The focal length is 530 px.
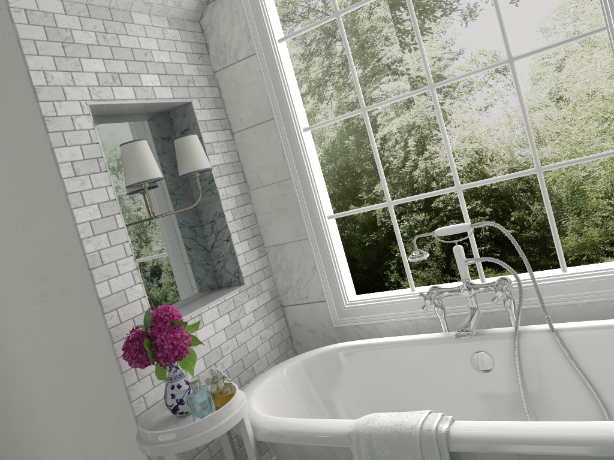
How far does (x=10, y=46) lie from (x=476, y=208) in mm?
6610

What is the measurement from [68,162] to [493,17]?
6387 millimetres

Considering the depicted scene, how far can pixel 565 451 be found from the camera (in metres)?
1.50

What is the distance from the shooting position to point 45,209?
7.66 ft

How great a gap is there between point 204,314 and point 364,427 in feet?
3.92

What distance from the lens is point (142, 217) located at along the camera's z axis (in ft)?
9.13

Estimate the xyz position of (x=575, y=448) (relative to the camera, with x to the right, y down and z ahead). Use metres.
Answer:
(0.75, 0.68, 1.49)

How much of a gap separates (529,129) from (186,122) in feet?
5.98

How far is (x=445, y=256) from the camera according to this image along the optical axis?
8042mm

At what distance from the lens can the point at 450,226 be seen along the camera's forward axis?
2513mm

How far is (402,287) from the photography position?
850 centimetres

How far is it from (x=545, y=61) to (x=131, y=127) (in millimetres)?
5879

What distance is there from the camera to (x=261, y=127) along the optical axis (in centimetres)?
314

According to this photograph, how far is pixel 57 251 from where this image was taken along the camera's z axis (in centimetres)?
235

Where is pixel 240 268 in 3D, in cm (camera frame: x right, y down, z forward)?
(-39, 35, 306)

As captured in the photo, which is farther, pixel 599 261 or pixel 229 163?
pixel 599 261

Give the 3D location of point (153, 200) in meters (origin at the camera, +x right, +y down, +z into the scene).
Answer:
(-0.83, -0.04, 2.87)

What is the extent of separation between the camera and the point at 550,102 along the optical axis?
694 cm

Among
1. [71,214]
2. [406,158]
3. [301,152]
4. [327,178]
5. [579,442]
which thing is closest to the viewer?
[579,442]

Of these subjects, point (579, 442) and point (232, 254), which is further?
point (232, 254)

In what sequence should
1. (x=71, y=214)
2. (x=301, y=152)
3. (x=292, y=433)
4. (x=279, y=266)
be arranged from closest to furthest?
(x=292, y=433)
(x=71, y=214)
(x=301, y=152)
(x=279, y=266)

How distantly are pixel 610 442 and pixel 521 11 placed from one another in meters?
6.61

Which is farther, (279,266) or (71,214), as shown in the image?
(279,266)
